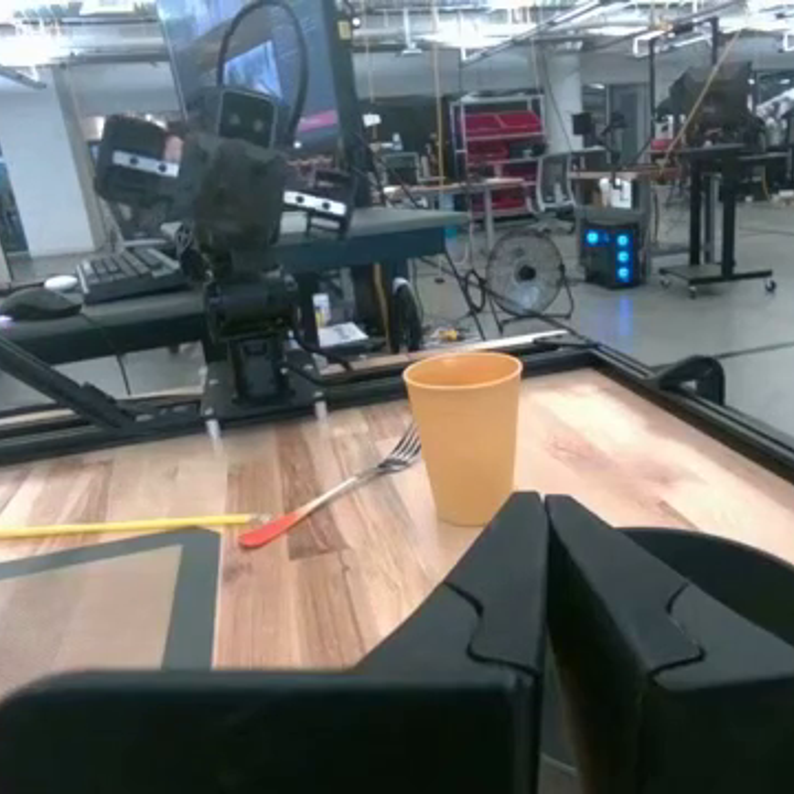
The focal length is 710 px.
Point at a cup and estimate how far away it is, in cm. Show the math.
Position in the image: (464, 433)
Endpoints: (464, 351), (464, 526)
Apparent size = 526 - 351 = 175 px
True size ≈ 12.6 cm
Depth = focal length · true size / apparent size = 710 · 12.6 / 175 = 51.1 cm
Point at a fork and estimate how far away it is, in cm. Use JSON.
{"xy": [334, 495], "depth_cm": 56.7}
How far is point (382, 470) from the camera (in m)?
0.60
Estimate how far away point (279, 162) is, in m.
0.54
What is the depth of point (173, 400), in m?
0.79
